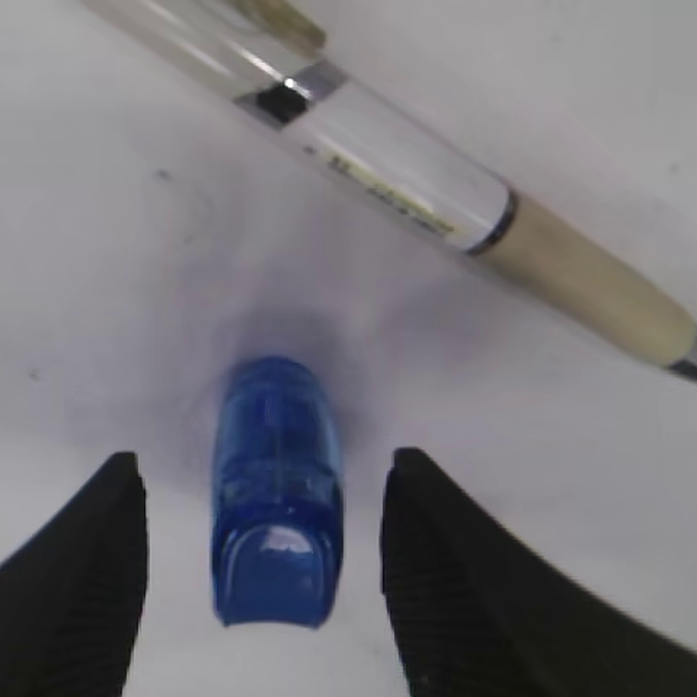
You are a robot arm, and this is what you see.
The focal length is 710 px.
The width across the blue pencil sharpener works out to 2 cm.
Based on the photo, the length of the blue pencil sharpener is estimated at 4 cm.
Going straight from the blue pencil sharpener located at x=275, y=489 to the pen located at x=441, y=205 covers 5 cm.
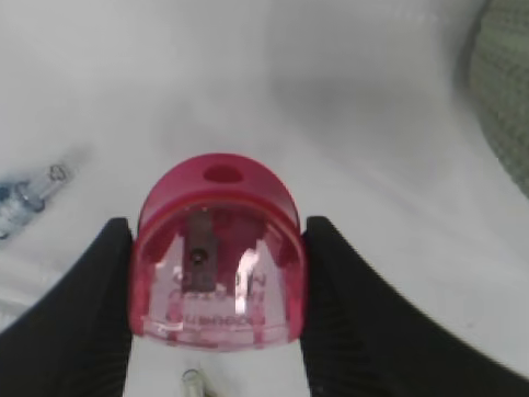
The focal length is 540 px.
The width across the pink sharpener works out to 3 cm.
